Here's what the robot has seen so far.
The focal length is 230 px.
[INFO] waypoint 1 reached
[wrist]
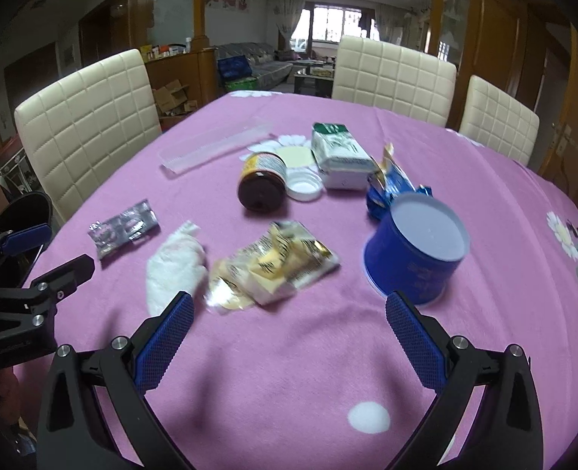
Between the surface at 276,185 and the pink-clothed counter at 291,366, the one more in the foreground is the pink-clothed counter at 291,366.
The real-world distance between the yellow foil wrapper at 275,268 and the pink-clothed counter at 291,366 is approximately 2.5 inches.
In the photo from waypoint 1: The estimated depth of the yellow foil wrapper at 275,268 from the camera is 5.8 inches.
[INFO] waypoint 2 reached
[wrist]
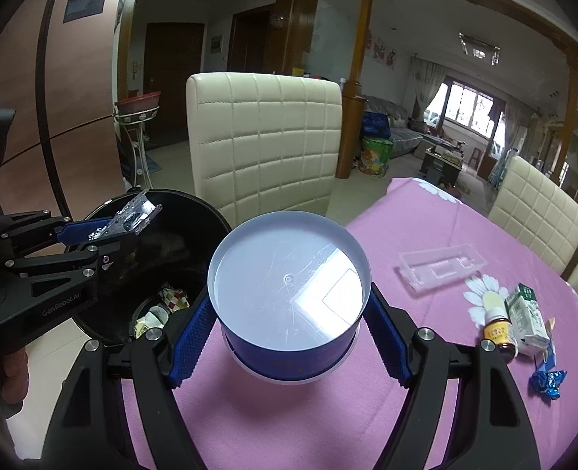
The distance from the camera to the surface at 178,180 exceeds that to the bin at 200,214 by 66.9 inches.
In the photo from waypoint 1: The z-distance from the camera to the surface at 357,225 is 8.4 inches.
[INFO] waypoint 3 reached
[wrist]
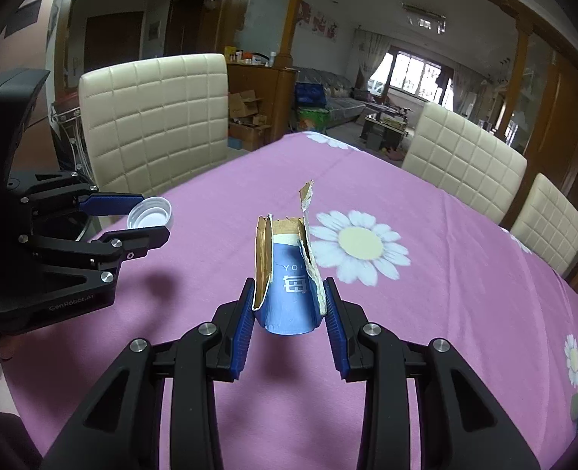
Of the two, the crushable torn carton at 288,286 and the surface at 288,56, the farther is the surface at 288,56.
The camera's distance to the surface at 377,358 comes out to 2.4 inches.
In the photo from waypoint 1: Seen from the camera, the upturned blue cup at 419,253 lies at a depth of 5.1 inches.
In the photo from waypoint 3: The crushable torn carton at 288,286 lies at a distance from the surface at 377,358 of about 2.6 inches.
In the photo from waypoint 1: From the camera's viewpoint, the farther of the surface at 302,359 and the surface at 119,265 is the surface at 119,265.
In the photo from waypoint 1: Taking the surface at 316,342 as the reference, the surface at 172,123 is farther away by 69.4 inches.
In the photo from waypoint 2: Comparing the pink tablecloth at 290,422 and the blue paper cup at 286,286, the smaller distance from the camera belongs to the blue paper cup.
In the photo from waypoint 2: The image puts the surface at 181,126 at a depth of 132.9 inches.
